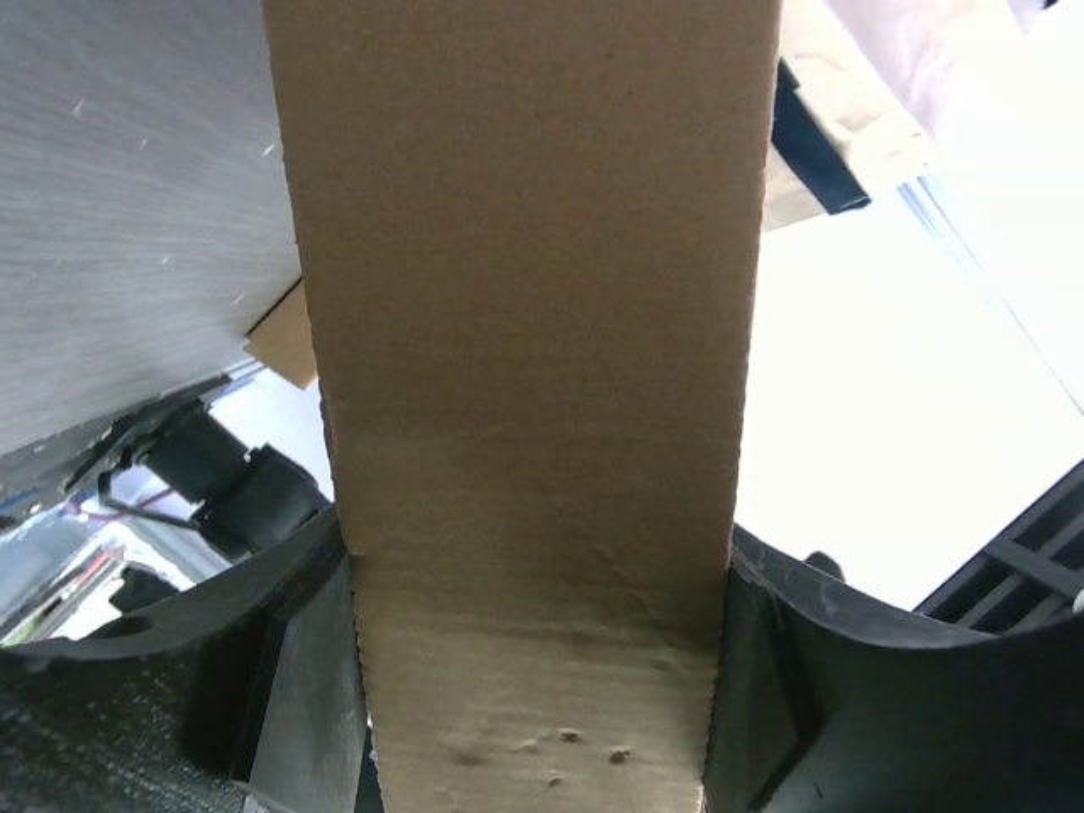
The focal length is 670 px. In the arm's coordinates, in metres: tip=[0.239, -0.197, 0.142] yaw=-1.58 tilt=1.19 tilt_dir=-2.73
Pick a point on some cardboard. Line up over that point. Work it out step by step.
Cardboard: pixel (525, 178)
Spot straight below the gripper: (16, 20)
Error right in the picture ≈ 0.047 m
Error up in the picture ≈ 0.048 m, ignoring height (the point only appears below the landing spot because of the viewpoint)
Picture right, in the arm's axes = (cos(yaw), sin(yaw)) = (cos(-1.58), sin(-1.58)) = (-0.009, -1.000)
Picture up, in the arm's axes = (-sin(yaw), cos(yaw)) = (1.000, -0.009)
Move = error right * picture right + error up * picture up = 0.047 * (-0.009, -1.000) + 0.048 * (1.000, -0.009) = (0.048, -0.047) m
New position = tip + move = (0.239, -0.197) + (0.048, -0.047) = (0.287, -0.244) m
Length of the move = sqrt(0.048^2 + (-0.047)^2) = 0.067 m
Lined up already (within 0.02 m)? 0.067 >= 0.02, so no
